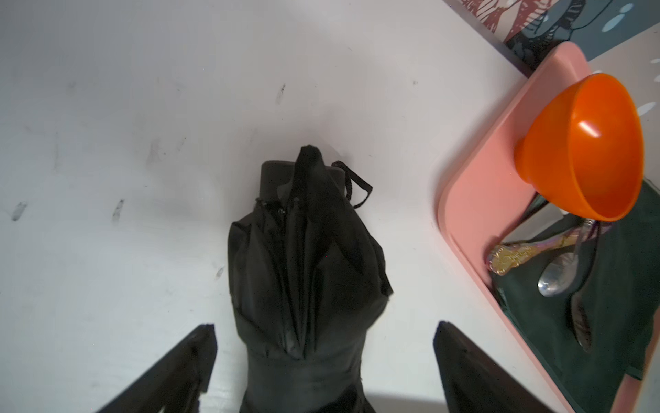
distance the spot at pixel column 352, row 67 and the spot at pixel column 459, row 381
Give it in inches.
7.3 in
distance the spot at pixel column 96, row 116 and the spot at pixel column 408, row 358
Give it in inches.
10.3 in
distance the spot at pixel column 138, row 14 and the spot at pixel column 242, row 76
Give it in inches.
2.4 in
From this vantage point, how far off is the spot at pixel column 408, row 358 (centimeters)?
19.0 cm
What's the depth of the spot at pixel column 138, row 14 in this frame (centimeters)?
13.4 cm
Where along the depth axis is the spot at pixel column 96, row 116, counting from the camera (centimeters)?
12.6 cm
